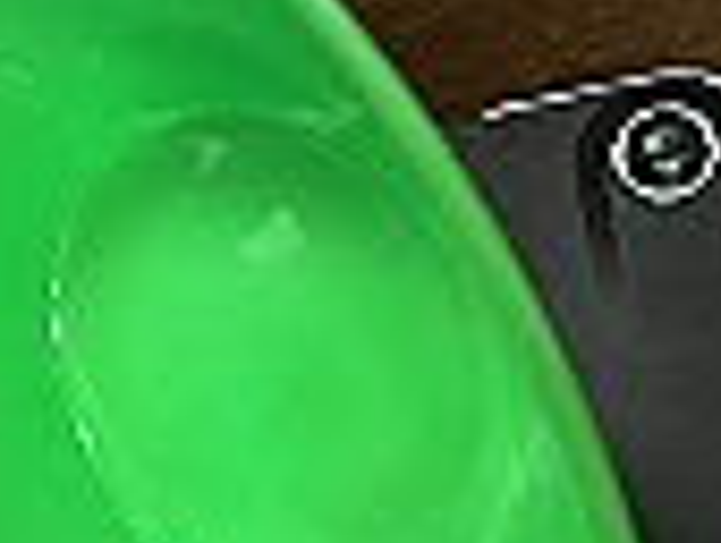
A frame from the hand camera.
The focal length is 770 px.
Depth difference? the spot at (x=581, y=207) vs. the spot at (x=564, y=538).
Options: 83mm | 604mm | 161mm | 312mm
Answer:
312mm
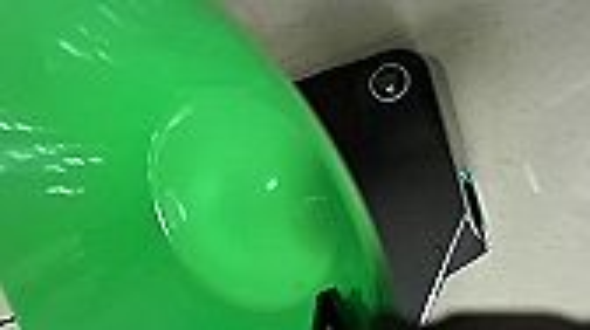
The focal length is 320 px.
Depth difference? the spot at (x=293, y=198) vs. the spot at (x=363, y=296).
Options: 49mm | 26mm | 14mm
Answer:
49mm
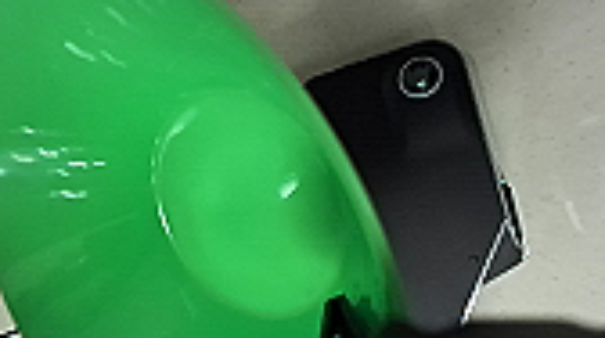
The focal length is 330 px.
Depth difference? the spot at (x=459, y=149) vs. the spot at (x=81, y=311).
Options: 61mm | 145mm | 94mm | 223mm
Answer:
223mm
